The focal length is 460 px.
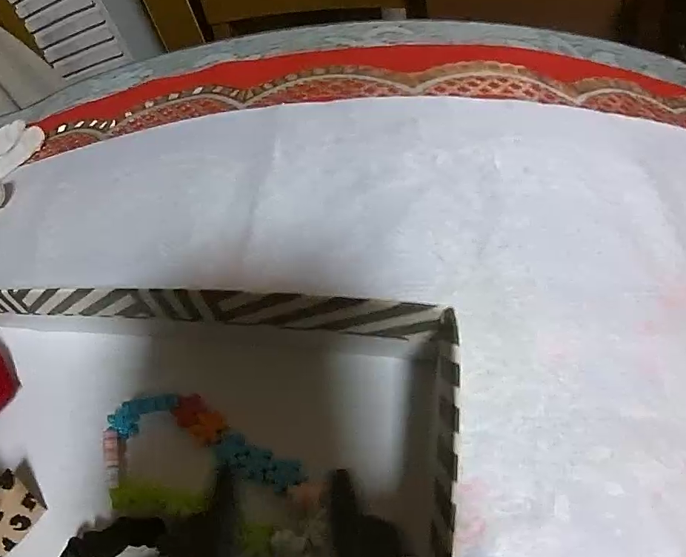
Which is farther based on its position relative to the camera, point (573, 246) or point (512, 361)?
point (573, 246)

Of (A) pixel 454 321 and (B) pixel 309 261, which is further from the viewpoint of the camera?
(B) pixel 309 261

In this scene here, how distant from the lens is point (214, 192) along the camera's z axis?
23.0cm

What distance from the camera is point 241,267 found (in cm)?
19.9

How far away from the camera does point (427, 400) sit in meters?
0.15

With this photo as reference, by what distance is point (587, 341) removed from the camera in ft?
0.53

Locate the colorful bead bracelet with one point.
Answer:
(178, 443)

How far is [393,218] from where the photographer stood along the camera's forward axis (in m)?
0.20

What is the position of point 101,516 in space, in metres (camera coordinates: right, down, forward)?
(-0.091, 0.088, 0.136)

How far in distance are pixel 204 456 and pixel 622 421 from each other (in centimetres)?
15.8

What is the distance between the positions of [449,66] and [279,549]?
293 millimetres

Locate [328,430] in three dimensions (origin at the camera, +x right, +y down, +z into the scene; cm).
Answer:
(-0.4, 5.2, 14.9)

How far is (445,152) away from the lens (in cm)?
22.8

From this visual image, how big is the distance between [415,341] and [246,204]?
11.8 cm

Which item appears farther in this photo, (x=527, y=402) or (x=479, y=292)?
(x=479, y=292)

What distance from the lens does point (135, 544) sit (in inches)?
4.84

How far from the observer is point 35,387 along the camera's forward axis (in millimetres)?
172

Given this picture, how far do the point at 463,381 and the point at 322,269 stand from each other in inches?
2.93
